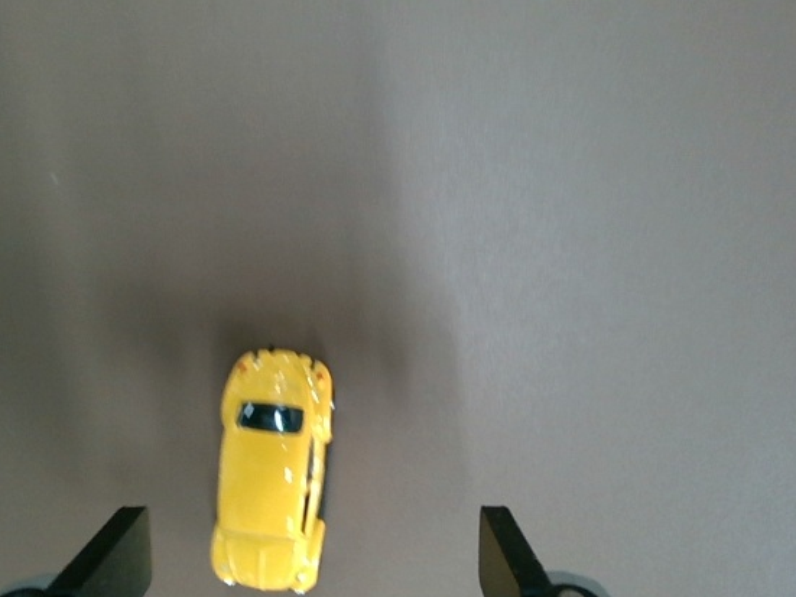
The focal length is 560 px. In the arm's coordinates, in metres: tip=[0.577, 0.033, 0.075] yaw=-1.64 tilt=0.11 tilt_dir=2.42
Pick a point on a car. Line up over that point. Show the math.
Car: at (272, 474)
Going straight down, the gripper lands at: (340, 414)
Error right in the image ≈ -0.023 m
Error up in the image ≈ -0.011 m
Image right, in the arm's axes = (cos(yaw), sin(yaw)) = (cos(-1.64), sin(-1.64)) = (-0.069, -0.998)
Image up, in the arm's axes = (-sin(yaw), cos(yaw)) = (0.998, -0.069)
Move = error right × image right + error up × image up = -0.023 × (-0.069, -0.998) + (-0.011) × (0.998, -0.069) = (-0.009, 0.024) m
Target = tip + move = (0.577, 0.033) + (-0.009, 0.024) = (0.568, 0.057) m
Length of the move = √((-0.009)² + 0.024²) = 0.026 m
Already lined up (within 0.02 m)? 0.026 ≥ 0.02, so no
